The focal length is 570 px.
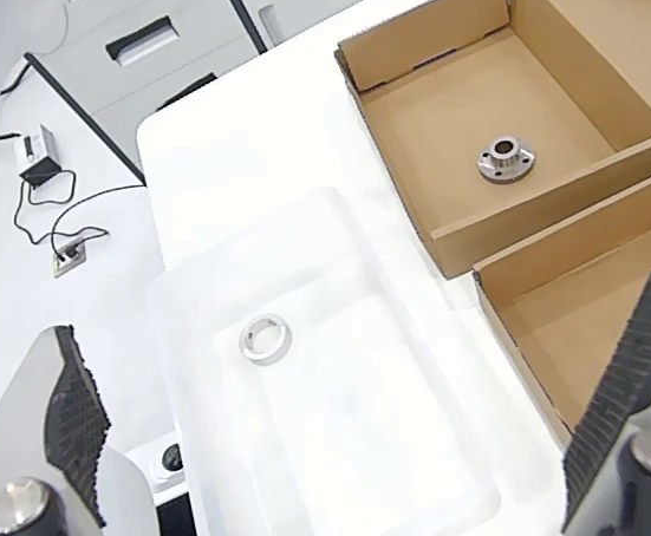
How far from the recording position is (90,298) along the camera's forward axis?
71.04 inches

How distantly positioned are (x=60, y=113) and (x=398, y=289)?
2356 mm

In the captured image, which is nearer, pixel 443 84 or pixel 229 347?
pixel 229 347

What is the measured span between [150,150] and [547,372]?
0.61m

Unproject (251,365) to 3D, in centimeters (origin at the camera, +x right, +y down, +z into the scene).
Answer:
(-7.6, 9.5, 55.5)

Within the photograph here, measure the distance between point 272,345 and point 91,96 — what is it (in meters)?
0.82

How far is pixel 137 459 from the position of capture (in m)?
0.97

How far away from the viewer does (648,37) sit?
22.72 inches

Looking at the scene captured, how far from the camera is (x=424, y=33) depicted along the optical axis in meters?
0.68

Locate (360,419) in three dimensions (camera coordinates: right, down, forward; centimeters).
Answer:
(2.7, 13.1, 48.3)

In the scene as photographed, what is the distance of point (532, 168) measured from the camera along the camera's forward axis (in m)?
0.56

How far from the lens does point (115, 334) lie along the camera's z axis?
1.68 m

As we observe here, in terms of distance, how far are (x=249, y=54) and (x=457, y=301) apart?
2.734ft

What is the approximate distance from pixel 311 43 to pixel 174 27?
0.39 meters

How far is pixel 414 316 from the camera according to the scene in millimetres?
519

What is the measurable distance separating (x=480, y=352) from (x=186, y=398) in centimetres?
25.6

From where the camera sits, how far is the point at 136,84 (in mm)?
1145

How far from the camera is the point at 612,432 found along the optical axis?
0.08 m

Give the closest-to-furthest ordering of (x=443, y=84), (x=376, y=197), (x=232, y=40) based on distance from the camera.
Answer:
1. (x=376, y=197)
2. (x=443, y=84)
3. (x=232, y=40)

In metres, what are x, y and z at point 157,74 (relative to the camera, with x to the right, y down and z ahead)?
(-0.328, -0.370, 1.140)

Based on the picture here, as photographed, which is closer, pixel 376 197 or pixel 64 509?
pixel 64 509

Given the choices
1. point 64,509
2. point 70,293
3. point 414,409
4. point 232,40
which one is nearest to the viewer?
point 64,509

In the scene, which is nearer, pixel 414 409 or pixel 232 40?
pixel 414 409
